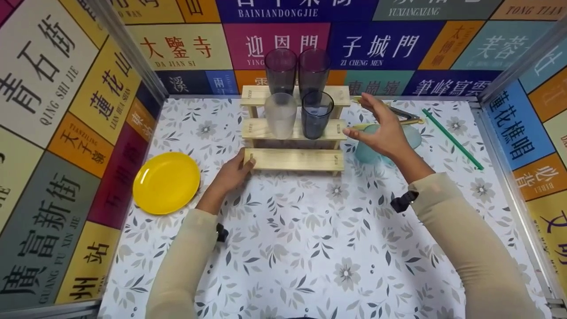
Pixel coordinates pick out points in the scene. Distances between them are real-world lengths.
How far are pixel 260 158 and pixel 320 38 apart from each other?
1.320 feet

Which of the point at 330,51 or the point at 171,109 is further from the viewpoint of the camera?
the point at 171,109

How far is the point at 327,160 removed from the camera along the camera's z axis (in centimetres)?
69.2

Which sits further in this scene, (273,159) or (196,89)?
(196,89)

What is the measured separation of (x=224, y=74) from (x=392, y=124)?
602mm

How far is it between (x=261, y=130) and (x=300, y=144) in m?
0.17

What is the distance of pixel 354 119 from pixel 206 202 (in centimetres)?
56.7

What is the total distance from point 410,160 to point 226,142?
0.55 m

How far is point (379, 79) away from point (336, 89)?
297 mm

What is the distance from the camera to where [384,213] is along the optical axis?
2.210 ft

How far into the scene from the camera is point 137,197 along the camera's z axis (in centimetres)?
69.9

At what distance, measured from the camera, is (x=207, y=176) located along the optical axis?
741mm

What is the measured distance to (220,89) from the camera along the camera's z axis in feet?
2.95

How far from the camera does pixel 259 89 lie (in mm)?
657

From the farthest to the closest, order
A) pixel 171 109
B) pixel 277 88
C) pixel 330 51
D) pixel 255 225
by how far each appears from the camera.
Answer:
pixel 171 109, pixel 330 51, pixel 255 225, pixel 277 88

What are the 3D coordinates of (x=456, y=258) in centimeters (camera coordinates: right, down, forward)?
(30.6, 16.4, 40.1)

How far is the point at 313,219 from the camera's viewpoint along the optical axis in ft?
2.20

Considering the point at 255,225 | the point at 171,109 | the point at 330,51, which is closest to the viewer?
the point at 255,225

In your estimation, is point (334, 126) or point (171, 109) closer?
point (334, 126)

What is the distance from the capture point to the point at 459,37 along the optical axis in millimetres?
682

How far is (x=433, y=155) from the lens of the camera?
753 millimetres

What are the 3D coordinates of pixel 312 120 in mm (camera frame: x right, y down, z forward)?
(95, -115, 631)

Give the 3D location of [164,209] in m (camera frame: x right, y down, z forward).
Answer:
(-0.330, 0.134, 0.677)
